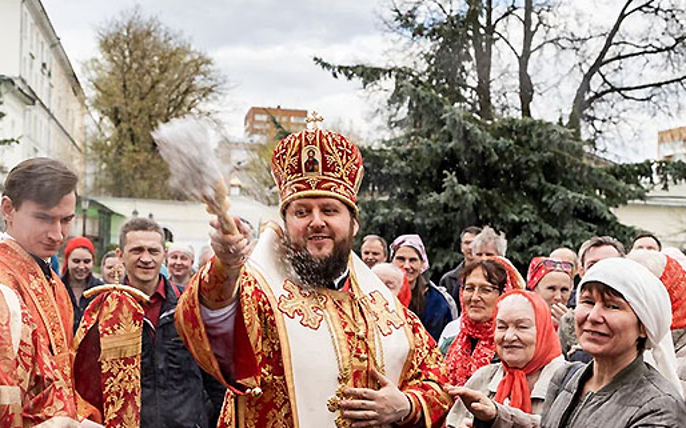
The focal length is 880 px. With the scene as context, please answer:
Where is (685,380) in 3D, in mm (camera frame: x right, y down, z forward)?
(1477, 719, 3757)

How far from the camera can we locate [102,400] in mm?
5110

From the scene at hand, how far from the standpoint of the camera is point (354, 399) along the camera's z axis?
10.9 feet

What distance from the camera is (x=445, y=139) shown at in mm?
16924

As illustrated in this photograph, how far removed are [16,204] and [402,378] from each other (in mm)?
1882

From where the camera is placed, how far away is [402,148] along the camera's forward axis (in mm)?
17210

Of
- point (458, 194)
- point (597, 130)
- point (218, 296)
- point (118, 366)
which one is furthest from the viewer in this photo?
point (597, 130)

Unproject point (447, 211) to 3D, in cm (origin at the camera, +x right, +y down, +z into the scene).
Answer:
(197, -5, 1653)

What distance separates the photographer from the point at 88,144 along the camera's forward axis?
34.6 meters

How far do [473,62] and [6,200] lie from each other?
16.0 meters

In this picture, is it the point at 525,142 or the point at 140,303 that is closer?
the point at 140,303

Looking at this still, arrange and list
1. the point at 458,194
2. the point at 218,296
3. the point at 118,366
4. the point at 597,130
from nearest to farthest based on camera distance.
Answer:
the point at 218,296 < the point at 118,366 < the point at 458,194 < the point at 597,130

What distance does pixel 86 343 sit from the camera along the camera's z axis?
17.1 ft

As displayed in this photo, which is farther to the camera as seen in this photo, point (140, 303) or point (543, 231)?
point (543, 231)

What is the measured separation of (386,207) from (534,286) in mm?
10206

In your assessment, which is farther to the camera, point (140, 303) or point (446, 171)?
point (446, 171)

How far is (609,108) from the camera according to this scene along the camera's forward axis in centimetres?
2161

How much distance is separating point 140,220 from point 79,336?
985 mm

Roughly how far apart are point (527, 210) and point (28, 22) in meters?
42.1

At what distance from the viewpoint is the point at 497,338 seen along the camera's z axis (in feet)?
14.1

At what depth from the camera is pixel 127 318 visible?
17.1 ft

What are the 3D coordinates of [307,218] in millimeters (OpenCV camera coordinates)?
(-143, 17, 3616)

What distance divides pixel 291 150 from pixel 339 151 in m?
0.20
